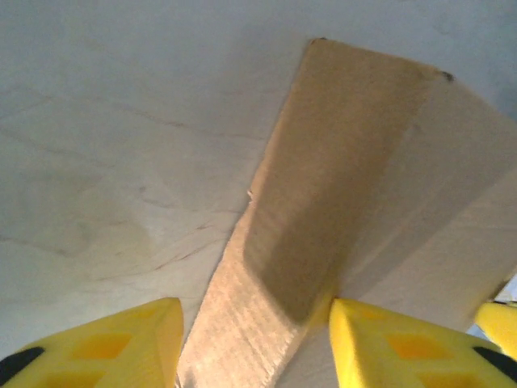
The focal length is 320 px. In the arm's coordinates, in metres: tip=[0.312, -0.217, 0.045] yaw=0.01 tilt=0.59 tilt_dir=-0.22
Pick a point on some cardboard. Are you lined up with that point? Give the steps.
Cardboard: pixel (358, 105)
Spot straight below the gripper: (246, 302)
Offset right in the image ≈ 0.032 m
Offset up in the image ≈ 0.056 m
Image right, in the arm's axes = (cos(yaw), sin(yaw)) = (cos(0.01), sin(0.01)) = (1.000, 0.010)
Image up, in the arm's axes = (-sin(yaw), cos(yaw)) = (-0.010, 1.000)
Move = offset right · image right + offset up · image up = 0.032 · (1.000, 0.010) + 0.056 · (-0.010, 1.000) = (0.031, 0.056) m
New position = tip + move = (0.312, -0.217) + (0.031, 0.056) = (0.343, -0.161) m
Length of the move = √(0.031² + 0.056²) = 0.064 m
Lined up (within 0.02 m)? 0.064 ≥ 0.02, so no
